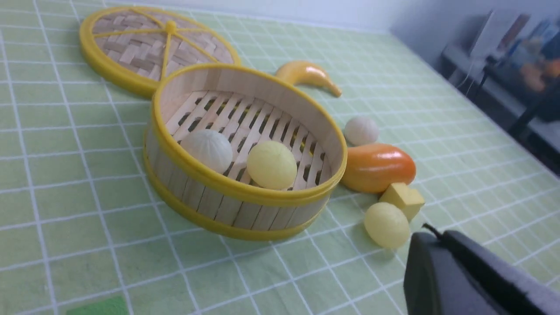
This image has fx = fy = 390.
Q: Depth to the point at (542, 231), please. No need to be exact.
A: Somewhere near 60 cm.
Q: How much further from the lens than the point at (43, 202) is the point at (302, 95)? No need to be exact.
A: Around 16 cm deeper.
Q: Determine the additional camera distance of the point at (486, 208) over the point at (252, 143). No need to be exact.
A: Approximately 13 cm.
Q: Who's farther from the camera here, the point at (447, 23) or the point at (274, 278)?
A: The point at (447, 23) lies farther out.
